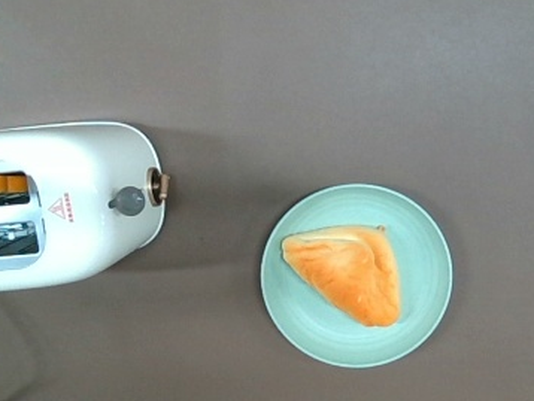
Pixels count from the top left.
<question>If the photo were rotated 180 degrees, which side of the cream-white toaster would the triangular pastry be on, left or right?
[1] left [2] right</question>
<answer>1</answer>
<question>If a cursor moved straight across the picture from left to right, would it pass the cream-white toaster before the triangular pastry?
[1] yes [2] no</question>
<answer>1</answer>
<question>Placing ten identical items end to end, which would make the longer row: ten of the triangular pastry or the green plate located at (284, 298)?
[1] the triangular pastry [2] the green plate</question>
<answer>2</answer>
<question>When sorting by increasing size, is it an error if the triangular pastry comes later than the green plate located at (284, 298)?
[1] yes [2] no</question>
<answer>1</answer>
